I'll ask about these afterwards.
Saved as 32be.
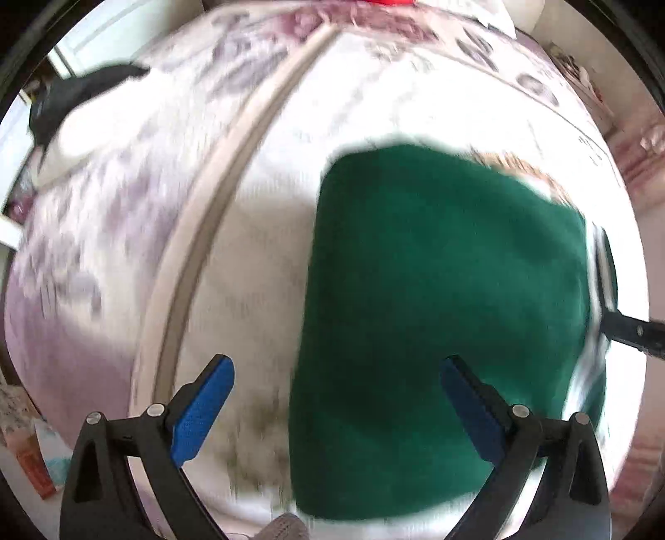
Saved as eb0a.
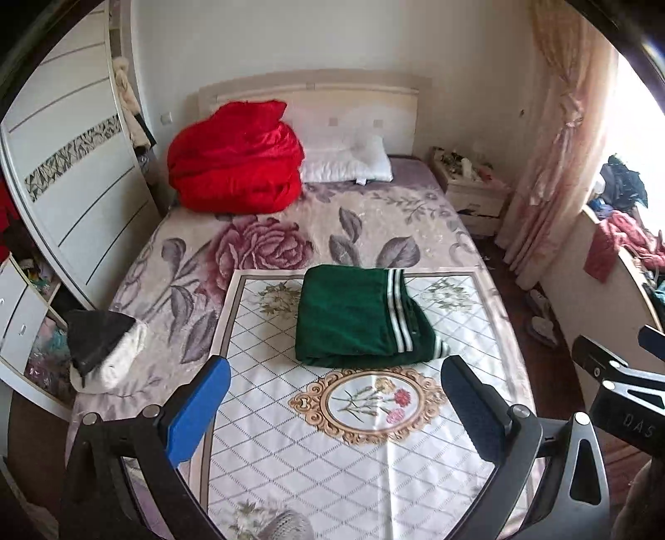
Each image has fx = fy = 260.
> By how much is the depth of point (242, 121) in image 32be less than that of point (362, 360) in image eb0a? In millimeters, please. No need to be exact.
296 millimeters.
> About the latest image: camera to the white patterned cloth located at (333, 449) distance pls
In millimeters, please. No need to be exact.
Approx. 452 millimeters.
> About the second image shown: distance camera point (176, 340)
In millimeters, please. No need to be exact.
Approx. 632 millimeters.
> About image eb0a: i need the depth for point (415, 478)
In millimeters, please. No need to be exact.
Approx. 394 millimeters.
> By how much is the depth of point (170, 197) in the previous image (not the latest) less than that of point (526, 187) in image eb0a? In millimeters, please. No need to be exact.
807 millimeters.
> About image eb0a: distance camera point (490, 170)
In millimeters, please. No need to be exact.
Approx. 1358 millimeters.
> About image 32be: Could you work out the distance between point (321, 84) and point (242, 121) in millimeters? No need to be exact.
Approx. 133 millimeters.
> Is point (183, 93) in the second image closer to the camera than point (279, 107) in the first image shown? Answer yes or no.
No.
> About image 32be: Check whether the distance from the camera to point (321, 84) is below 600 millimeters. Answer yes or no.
Yes.
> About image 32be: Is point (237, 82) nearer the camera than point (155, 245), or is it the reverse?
Point (155, 245).
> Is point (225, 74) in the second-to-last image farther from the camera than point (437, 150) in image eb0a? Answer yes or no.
No.
